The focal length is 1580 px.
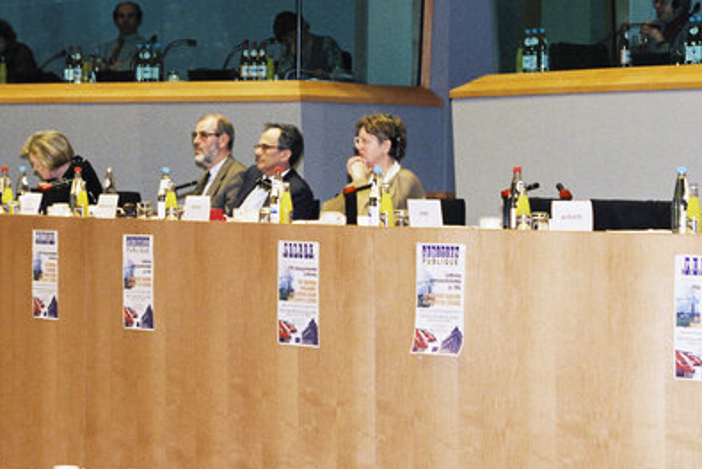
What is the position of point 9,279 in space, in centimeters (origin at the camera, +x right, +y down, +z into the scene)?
(-146, 19, 681)

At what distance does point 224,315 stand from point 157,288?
1.24ft

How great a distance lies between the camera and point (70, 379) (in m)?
6.47

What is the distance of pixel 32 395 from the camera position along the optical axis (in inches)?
261

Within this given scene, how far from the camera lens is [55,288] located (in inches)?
258

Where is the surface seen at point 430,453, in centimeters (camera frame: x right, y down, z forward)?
(27, 73, 529)

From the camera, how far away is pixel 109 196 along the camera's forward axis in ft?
21.9

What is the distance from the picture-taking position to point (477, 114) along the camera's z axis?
860 centimetres

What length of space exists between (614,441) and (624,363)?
242 millimetres

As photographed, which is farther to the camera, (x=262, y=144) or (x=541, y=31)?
(x=541, y=31)

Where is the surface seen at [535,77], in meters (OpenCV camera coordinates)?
(0.97, -0.83, 8.26)

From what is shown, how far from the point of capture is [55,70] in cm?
987

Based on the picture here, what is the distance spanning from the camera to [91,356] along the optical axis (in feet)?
21.0

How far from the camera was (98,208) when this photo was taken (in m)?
6.70

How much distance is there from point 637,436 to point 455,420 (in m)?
0.69

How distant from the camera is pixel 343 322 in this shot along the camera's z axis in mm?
5524

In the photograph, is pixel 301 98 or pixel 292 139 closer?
pixel 292 139

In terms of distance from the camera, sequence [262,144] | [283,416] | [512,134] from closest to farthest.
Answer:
1. [283,416]
2. [262,144]
3. [512,134]

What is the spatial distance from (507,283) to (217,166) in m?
2.73

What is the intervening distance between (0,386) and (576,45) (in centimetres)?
344

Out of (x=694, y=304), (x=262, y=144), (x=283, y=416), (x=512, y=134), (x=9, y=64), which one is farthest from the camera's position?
(x=9, y=64)

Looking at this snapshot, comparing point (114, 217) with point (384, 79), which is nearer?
point (114, 217)

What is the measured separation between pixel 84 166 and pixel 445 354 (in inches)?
129
